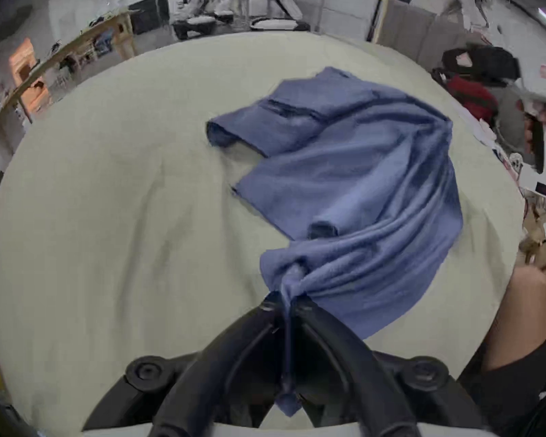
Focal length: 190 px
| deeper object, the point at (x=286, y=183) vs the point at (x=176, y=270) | the point at (x=286, y=183) |
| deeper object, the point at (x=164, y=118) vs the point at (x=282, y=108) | the point at (x=164, y=118) |
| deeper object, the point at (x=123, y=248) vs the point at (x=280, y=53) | the point at (x=280, y=53) |
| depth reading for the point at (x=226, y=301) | 13.7 centimetres |
